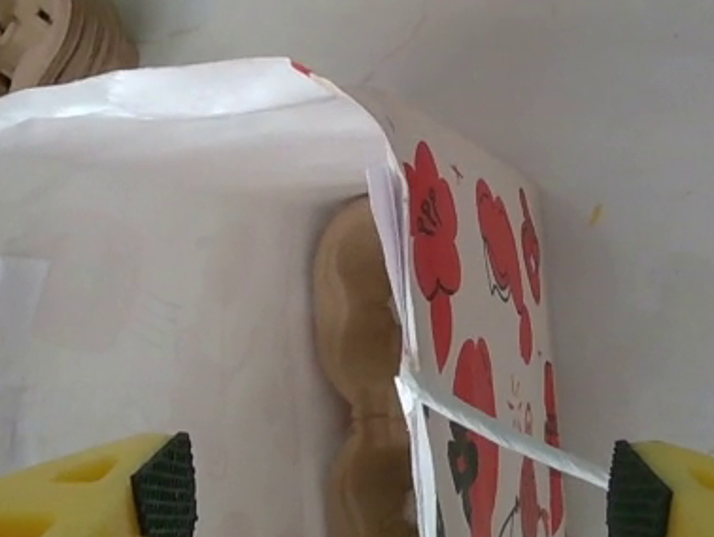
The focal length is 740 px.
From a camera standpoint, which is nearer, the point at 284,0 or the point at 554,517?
the point at 554,517

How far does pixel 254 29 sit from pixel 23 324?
27.9 cm

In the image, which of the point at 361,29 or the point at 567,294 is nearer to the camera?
the point at 567,294

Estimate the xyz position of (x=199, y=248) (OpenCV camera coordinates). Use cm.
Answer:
(-6.1, -0.8, 29.4)

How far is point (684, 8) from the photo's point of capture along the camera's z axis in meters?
0.345

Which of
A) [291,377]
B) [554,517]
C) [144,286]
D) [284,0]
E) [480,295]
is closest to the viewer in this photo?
[480,295]

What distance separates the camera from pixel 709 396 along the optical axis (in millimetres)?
342

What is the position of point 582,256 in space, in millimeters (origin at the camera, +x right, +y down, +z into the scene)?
(112, -6, 365)

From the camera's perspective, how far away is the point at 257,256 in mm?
333

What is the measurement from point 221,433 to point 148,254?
85 mm

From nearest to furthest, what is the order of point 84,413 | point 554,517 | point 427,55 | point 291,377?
point 84,413 → point 554,517 → point 291,377 → point 427,55

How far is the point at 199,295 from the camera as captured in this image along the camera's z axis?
0.969 ft

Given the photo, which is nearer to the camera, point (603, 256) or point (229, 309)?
point (229, 309)

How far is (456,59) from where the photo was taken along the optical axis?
392mm

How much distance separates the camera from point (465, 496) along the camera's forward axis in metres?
0.178

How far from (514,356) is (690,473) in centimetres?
17.6

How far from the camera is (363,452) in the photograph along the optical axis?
0.366 m

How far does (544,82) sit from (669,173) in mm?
77

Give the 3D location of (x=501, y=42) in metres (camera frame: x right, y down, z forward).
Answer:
(0.077, -0.119, 0.382)

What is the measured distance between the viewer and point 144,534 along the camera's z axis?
8.2cm

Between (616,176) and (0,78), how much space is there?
1.188 feet

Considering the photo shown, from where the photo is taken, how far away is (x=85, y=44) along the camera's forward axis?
1.340ft

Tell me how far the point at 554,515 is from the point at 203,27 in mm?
341
